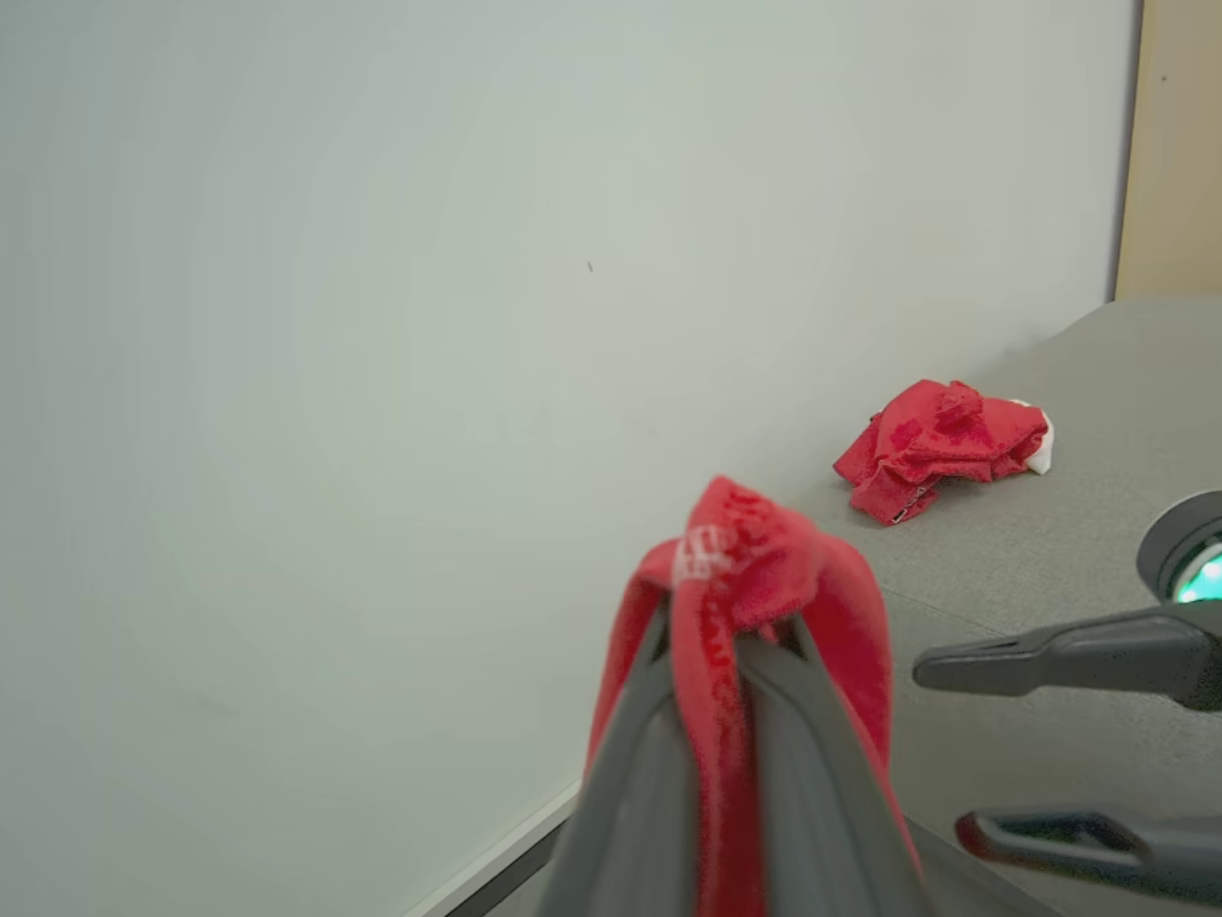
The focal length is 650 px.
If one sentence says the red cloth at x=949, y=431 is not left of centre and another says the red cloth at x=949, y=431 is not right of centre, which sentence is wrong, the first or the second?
The second.

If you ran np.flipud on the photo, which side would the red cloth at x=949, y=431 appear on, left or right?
Right.

